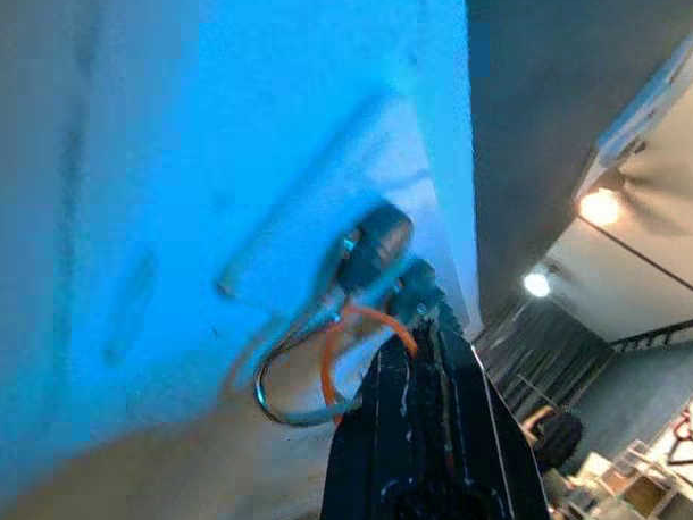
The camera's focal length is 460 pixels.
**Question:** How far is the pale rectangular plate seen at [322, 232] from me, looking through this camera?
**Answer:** Roughly 8.6 cm

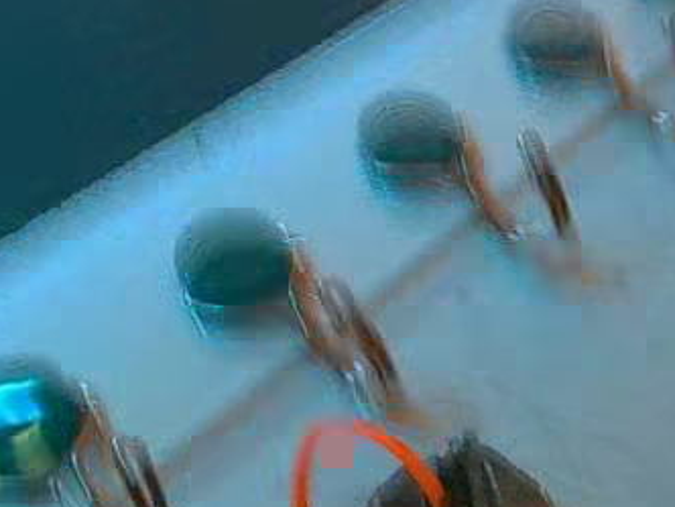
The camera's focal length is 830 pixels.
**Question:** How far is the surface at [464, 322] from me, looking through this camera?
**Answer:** Roughly 15.1 cm

